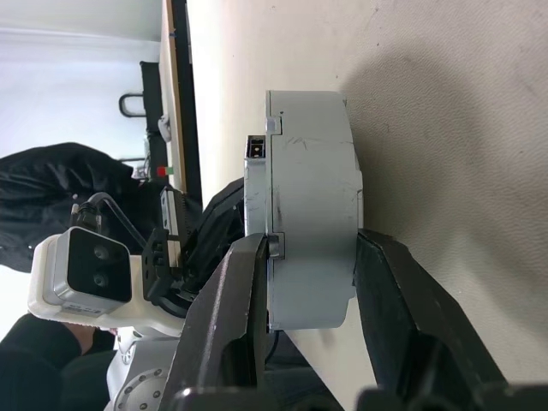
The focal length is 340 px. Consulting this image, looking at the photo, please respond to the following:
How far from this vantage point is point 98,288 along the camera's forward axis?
173mm

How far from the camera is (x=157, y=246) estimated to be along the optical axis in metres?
0.197

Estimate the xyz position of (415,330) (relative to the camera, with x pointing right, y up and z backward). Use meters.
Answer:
(0.027, -0.023, -0.061)

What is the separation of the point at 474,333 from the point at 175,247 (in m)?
0.165

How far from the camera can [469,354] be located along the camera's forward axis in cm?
5.8

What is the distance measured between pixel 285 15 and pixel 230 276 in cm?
19.8

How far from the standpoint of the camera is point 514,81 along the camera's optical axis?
0.085m

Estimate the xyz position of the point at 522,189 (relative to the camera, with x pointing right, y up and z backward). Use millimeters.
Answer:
(66, 4, -87)

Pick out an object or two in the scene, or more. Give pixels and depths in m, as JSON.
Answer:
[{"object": "motor housing", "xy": [312, 215], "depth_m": 0.095}]

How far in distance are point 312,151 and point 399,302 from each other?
0.165ft

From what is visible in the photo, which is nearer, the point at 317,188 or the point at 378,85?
the point at 317,188

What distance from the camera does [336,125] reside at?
0.107 meters

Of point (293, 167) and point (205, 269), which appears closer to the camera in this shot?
point (293, 167)

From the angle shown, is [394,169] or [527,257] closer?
[527,257]

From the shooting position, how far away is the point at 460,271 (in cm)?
10.8

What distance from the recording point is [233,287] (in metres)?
0.070

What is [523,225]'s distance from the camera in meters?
0.088
